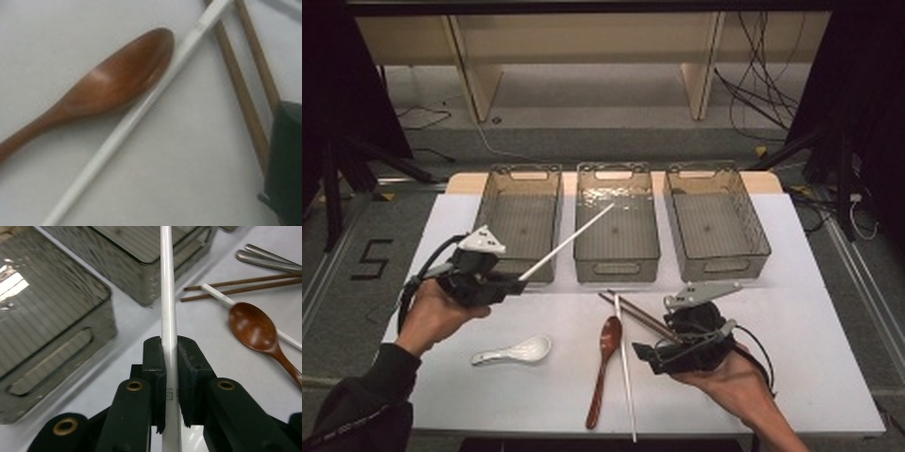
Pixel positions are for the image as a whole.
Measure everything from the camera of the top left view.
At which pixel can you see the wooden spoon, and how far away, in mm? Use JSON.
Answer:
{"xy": [96, 94], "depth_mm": 208}

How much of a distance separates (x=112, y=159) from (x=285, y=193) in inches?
5.04

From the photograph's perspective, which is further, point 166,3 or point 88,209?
point 166,3

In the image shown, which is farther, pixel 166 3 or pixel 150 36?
pixel 166 3

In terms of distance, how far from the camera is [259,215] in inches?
7.93

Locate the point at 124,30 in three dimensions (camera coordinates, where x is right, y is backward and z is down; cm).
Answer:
(-1.6, -24.5, -4.7)

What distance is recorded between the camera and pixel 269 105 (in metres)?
0.223

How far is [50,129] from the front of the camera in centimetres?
20.9

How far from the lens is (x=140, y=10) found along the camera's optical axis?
25.1 cm

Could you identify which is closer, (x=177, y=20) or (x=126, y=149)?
(x=126, y=149)

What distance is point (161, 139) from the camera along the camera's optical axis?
0.712 ft

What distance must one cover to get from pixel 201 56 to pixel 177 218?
0.288ft

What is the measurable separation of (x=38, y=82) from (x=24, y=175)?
2.09 inches

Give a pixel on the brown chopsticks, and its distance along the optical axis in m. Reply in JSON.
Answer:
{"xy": [243, 94], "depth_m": 0.217}

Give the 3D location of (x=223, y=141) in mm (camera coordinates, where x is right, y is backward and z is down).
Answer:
(34, -216, 14)

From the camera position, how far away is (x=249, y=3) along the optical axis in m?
0.250

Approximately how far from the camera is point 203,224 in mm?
200

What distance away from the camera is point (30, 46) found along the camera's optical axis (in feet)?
0.796

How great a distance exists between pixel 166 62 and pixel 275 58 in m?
0.060
